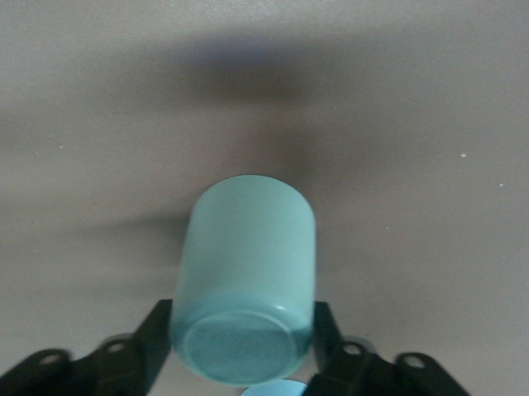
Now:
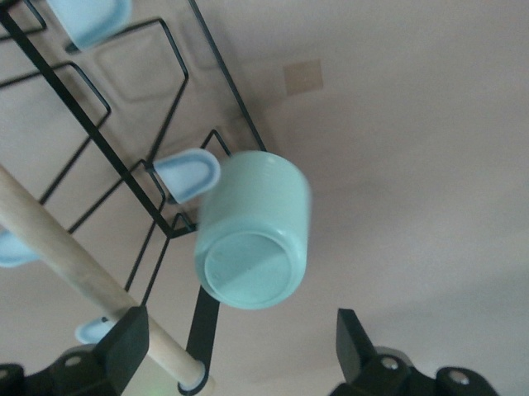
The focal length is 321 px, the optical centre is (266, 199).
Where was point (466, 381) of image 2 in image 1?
on the gripper
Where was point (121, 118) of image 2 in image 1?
out of view
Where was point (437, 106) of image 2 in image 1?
[77, 322]
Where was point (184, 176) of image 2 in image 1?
moved
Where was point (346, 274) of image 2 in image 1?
out of view
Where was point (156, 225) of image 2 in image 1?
out of view
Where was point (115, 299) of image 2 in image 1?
moved
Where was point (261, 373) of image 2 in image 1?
out of view
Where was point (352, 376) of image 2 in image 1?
on the gripper
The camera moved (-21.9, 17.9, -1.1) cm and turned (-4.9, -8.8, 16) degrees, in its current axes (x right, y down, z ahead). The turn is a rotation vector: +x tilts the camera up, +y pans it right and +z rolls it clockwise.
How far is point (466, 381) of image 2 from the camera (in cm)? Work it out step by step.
Same point in image 1: it moves with the camera, so can't triangulate
Depth by eye ≈ 9.3 cm
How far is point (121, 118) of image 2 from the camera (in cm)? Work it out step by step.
Same point in image 1: out of view, so can't triangulate
Depth by eye ≈ 27.2 cm
